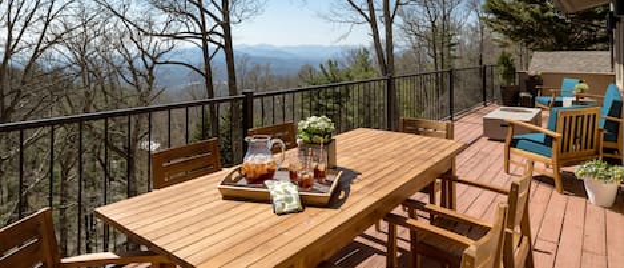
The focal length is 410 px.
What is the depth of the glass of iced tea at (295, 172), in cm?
180.6
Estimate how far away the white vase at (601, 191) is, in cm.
339.3
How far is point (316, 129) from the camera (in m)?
2.023
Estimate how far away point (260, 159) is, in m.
1.813
